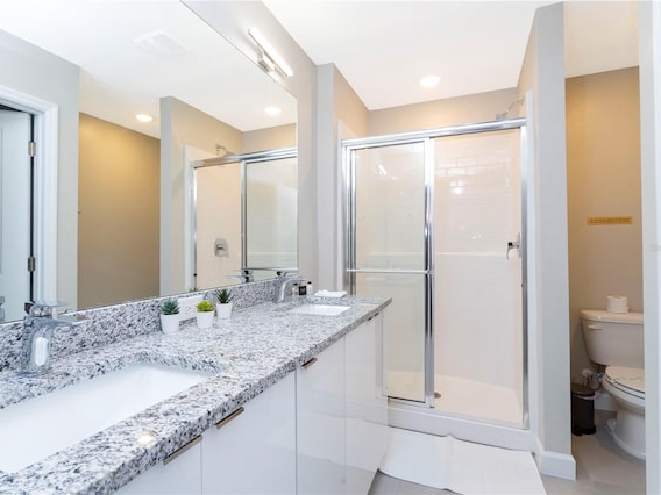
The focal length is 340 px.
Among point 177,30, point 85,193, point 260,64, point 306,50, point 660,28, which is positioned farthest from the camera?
point 306,50

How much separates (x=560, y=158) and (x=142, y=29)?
80.8 inches

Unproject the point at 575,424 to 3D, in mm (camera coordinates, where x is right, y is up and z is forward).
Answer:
(1608, -1170, 2270)

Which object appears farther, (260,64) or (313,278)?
(313,278)

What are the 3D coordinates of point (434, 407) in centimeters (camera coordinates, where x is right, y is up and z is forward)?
(73, -112, 238)

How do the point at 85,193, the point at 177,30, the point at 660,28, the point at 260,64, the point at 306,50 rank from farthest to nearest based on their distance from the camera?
the point at 306,50 → the point at 260,64 → the point at 177,30 → the point at 85,193 → the point at 660,28

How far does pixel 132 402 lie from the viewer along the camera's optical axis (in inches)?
33.0

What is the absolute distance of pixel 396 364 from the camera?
264cm

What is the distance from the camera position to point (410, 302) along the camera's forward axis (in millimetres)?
2560

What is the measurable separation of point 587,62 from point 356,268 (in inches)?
86.4

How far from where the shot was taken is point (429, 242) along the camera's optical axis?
2382 mm

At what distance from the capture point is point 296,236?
214cm

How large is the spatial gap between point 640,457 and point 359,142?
8.48ft

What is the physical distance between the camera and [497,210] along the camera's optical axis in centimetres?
302

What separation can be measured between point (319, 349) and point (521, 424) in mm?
1797

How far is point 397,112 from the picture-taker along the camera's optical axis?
316cm

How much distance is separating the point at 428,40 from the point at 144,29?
5.51 ft

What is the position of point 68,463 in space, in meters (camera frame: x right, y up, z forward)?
(-0.35, -0.28, 0.43)

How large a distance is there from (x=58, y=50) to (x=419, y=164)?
2124 millimetres

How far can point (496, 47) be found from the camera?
2227 mm

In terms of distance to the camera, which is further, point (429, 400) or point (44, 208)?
point (429, 400)

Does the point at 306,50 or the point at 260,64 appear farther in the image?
the point at 306,50

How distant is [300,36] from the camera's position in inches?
81.7
